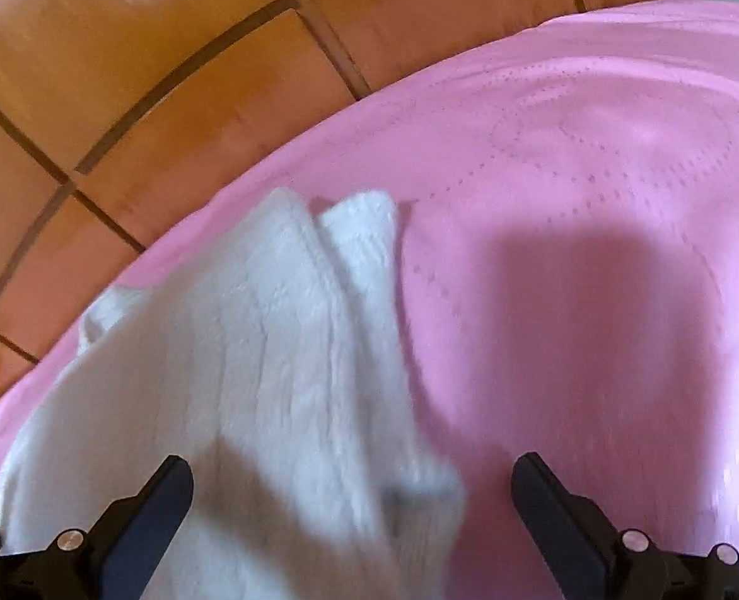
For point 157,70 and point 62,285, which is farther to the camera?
point 62,285

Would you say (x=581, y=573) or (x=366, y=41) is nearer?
(x=581, y=573)

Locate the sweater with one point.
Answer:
[255,372]

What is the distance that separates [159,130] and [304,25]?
0.224 metres

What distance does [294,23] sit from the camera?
1.225 feet

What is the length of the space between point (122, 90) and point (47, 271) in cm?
31.8

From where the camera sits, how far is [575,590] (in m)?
0.062

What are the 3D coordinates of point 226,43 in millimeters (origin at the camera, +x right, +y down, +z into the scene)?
(-162, -315, 366)

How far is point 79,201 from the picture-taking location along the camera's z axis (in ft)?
1.398

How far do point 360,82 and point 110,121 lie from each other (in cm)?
32.4

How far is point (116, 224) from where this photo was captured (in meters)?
0.473

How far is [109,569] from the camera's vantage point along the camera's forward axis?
2.11 inches

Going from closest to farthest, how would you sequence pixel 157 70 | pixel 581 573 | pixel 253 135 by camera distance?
pixel 581 573 → pixel 157 70 → pixel 253 135

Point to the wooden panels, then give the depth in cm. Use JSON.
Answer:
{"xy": [66, 88], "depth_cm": 32.2}

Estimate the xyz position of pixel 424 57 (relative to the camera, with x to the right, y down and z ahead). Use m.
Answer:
(0.075, -0.325, 0.438)

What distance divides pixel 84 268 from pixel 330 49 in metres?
0.482

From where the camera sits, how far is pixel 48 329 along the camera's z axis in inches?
20.79

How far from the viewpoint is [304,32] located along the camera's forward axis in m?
0.386

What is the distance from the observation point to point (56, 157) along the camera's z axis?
37.0cm
